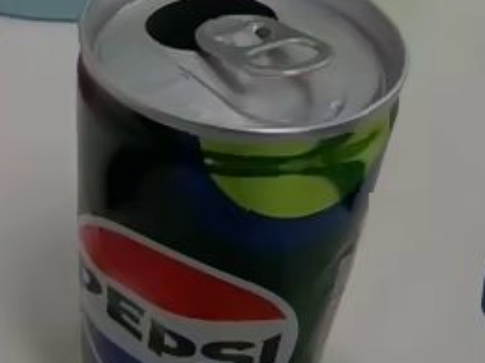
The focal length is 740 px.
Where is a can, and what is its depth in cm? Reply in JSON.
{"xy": [236, 219], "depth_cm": 10.6}
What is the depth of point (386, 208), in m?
0.234
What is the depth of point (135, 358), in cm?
13.2
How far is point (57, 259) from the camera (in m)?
0.206
